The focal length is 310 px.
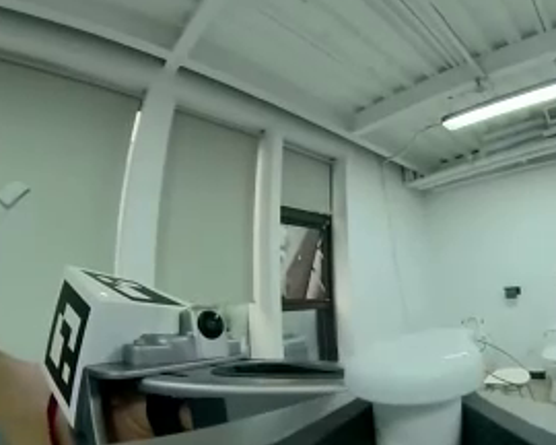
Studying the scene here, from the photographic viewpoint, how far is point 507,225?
109.45 inches

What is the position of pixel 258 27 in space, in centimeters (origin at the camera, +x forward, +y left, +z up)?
(205.8, 22.0, 130.2)

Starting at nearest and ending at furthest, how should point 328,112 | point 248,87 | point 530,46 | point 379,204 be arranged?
point 530,46, point 248,87, point 328,112, point 379,204

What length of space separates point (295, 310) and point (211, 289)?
845mm

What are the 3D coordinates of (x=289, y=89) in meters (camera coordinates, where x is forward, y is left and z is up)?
(2.578, -0.041, 1.090)

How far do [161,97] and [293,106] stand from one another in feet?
3.272

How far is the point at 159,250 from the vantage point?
2230mm

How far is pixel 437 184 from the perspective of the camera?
3414 millimetres

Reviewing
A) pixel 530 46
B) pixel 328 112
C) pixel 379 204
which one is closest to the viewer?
pixel 530 46

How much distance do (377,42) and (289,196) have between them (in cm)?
152.3

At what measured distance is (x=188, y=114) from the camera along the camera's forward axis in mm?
2505

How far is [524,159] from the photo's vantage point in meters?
2.507

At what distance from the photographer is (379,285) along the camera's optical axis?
9.922 ft

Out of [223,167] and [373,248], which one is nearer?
[223,167]

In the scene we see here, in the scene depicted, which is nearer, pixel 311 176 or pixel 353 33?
pixel 353 33

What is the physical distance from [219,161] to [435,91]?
178.6cm

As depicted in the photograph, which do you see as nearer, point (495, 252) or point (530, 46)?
point (530, 46)

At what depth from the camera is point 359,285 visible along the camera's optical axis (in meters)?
2.887

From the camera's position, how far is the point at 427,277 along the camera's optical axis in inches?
136.18

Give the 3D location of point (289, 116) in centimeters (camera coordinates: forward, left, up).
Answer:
(282.2, -6.3, 94.1)

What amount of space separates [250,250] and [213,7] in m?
1.665

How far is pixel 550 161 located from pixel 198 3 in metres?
3.480

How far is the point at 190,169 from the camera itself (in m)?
2.444
